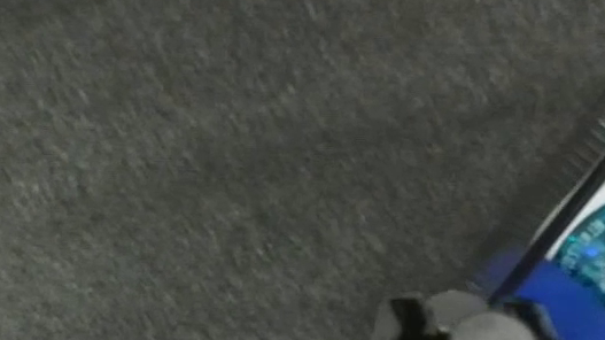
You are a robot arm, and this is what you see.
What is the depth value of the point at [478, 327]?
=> 14.7 centimeters
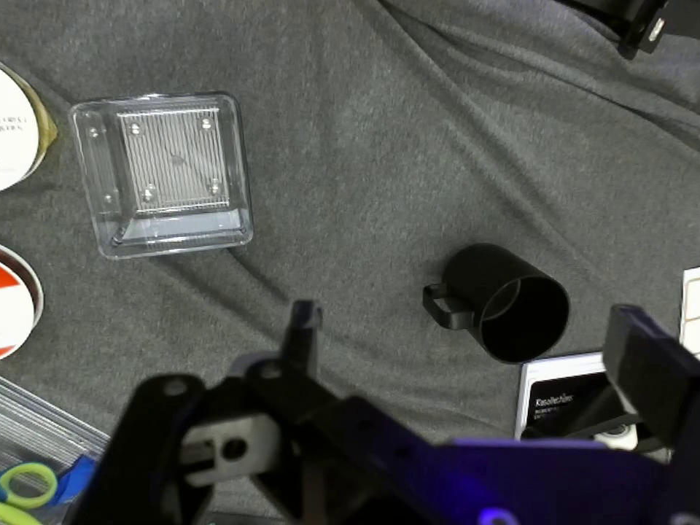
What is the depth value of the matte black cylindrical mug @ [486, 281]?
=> 46.4 centimeters
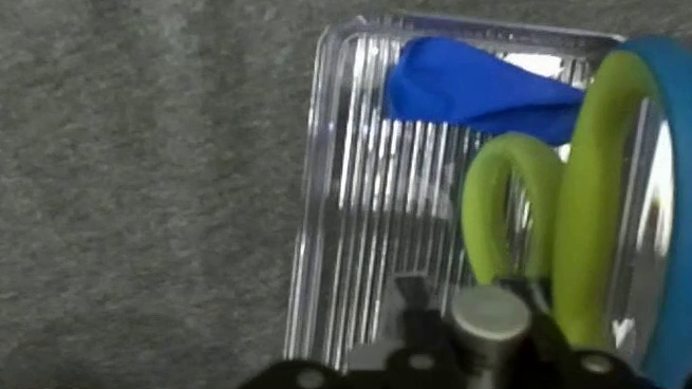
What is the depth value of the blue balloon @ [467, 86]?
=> 21.9 centimeters
